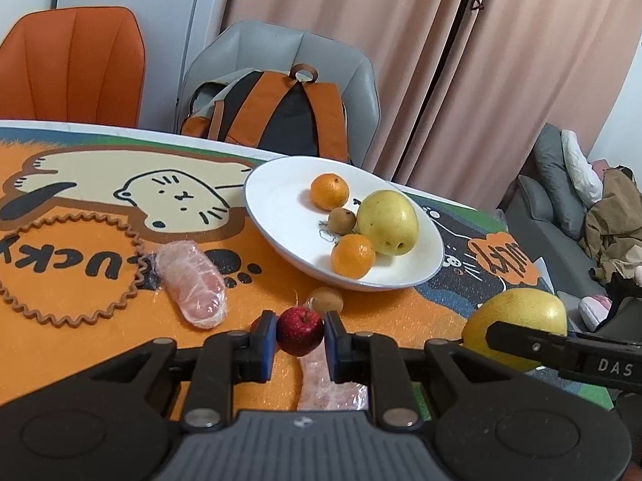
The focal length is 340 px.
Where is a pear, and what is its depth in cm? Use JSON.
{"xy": [387, 215], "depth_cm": 30.8}
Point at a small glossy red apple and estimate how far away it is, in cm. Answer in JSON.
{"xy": [298, 326], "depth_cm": 13.8}
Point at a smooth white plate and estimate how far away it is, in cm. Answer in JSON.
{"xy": [281, 209], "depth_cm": 34.9}
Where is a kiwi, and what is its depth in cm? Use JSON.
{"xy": [341, 221], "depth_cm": 34.6}
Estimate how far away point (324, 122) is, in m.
0.699
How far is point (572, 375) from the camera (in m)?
0.125
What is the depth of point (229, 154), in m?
0.442
